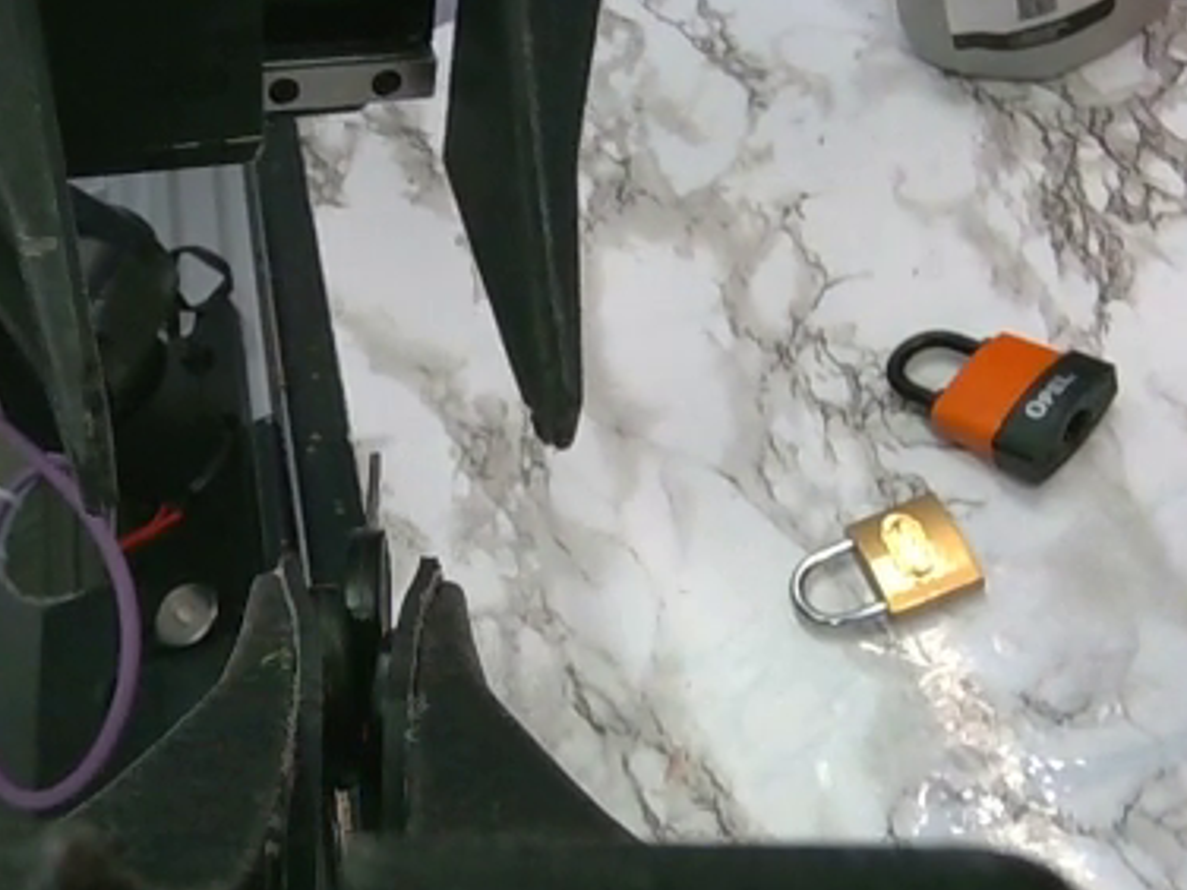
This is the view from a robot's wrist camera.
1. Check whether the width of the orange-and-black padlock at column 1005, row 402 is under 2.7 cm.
No.
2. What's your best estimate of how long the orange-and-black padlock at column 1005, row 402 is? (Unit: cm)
7.2 cm.
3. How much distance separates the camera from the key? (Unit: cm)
13.8 cm.
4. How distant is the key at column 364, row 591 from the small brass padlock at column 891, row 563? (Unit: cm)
31.2 cm.
